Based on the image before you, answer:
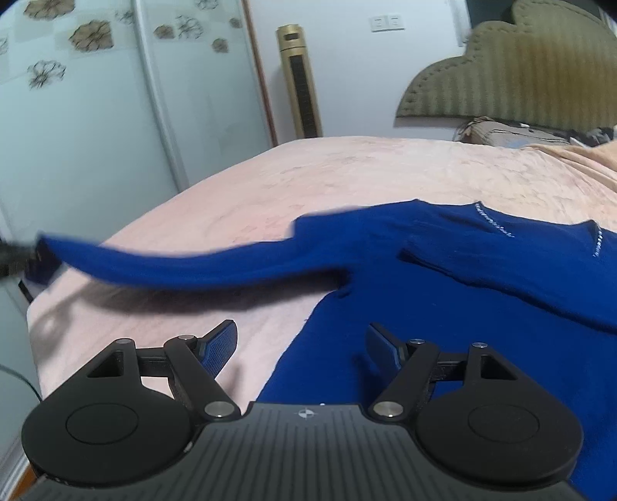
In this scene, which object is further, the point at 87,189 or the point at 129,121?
the point at 129,121

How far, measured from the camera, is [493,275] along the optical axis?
0.735ft

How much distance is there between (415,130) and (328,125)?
1.667ft

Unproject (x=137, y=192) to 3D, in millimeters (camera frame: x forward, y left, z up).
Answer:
(908, 608, 242)

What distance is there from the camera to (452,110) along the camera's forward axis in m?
1.224

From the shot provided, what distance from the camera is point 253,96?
4.894 feet

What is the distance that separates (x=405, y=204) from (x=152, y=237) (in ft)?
1.377

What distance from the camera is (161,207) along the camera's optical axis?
1.946 feet

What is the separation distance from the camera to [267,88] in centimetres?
156.2

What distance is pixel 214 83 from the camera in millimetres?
1171

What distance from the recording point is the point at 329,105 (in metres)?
1.496

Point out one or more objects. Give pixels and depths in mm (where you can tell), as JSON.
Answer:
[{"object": "pink bedspread", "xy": [347, 170], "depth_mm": 567}, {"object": "olive padded headboard", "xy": [521, 69]}, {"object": "blue knitted sweater", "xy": [482, 301], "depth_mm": 214}, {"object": "gold tower fan", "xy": [300, 81], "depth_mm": 1257}]

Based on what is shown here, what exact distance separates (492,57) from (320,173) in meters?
1.312

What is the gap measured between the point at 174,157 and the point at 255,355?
106.3cm

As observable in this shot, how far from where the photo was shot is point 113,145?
77.5 centimetres

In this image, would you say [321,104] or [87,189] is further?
[321,104]

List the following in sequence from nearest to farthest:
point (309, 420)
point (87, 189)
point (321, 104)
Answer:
point (309, 420) → point (87, 189) → point (321, 104)

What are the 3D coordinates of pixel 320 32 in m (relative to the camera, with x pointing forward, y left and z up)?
(1.258, -0.091, 1.273)
